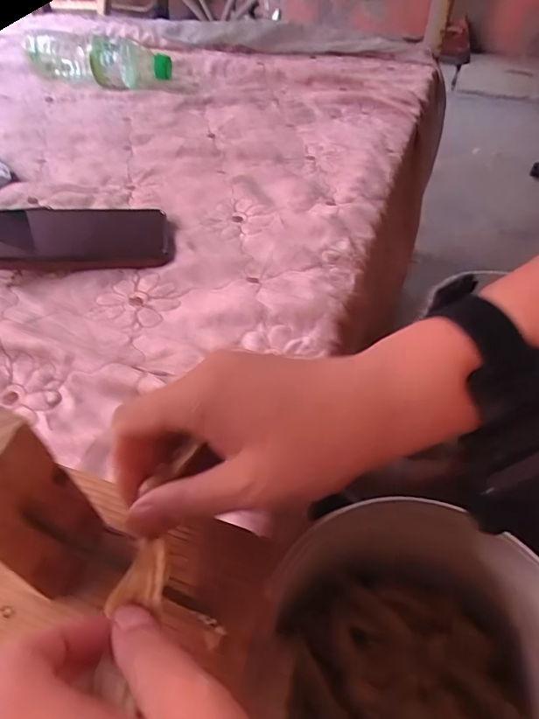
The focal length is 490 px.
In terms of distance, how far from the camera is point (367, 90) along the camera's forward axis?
667 millimetres

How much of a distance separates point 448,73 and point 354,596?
1.61 m

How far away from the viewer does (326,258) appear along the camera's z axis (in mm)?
442

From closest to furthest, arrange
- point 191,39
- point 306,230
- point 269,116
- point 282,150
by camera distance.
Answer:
point 306,230 < point 282,150 < point 269,116 < point 191,39

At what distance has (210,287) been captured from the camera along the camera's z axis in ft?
1.40

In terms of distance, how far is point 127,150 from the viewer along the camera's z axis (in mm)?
585

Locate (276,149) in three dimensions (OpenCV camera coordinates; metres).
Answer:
(0.009, -0.250, 0.579)

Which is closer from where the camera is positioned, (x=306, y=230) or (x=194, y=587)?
(x=194, y=587)

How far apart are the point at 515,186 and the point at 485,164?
10.8 centimetres

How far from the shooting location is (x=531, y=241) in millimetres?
1008

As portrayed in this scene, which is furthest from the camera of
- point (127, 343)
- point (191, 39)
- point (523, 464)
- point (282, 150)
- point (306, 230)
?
point (191, 39)

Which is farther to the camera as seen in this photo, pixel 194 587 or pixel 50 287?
pixel 50 287

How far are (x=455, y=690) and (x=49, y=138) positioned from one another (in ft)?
2.46

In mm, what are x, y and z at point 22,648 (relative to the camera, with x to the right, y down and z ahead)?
(-82, 96, 161)

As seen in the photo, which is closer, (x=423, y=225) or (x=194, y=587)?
(x=194, y=587)

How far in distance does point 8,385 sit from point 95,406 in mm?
71

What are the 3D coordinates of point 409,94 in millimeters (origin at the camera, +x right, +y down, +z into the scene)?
(192, -364, 672)

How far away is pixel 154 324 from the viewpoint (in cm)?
39.5

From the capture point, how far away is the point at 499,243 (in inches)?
39.94

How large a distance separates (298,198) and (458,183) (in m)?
0.83

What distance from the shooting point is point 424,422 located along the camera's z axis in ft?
0.68

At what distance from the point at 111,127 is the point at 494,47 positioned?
1.36 meters

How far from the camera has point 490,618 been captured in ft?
1.58
